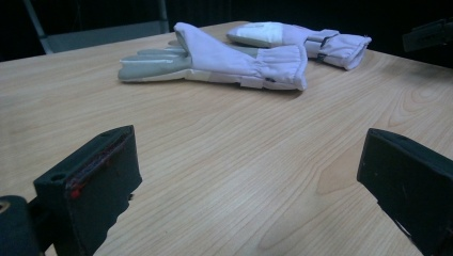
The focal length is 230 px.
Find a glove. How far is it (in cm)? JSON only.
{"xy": [269, 68], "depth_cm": 27.6}
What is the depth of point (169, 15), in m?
1.43
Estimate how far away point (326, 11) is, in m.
0.56
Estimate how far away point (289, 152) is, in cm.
19.8
